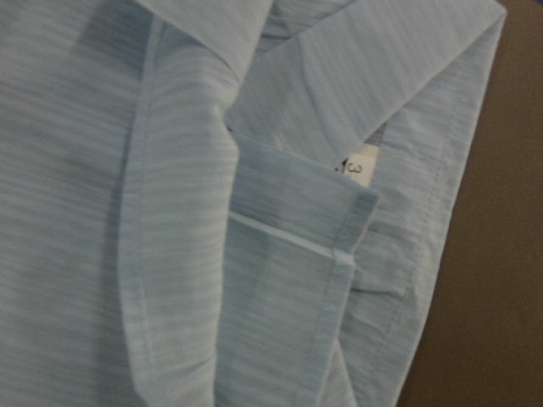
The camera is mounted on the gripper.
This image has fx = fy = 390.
(1) How far from the camera would you say the spot at 340,388 is? (Unit: centimetres) Just the number.
Solution: 15.7
(2) How far from the camera would you say the spot at 417,193 is? (Unit: centimetres) Just the number.
Solution: 17.0
(3) How far from the camera would you say the spot at 435,221 is? (Unit: centimetres) Just the number.
Solution: 17.1
(4) How far from the camera would you say the spot at 209,124 is? (Unit: centimetres) Just the number.
Solution: 14.8
